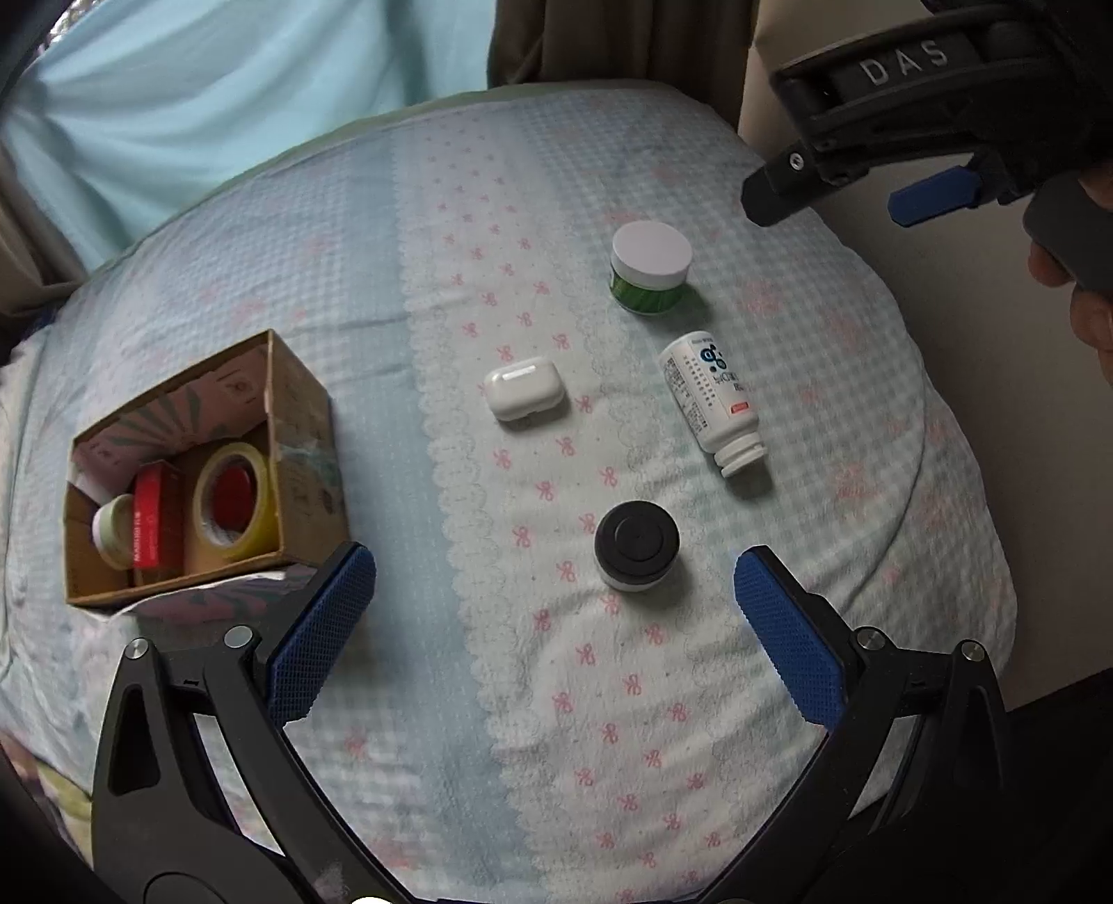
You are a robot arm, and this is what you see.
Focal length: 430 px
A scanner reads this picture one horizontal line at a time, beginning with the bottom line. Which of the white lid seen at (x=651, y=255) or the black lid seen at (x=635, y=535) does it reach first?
the black lid
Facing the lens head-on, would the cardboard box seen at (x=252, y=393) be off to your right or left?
right
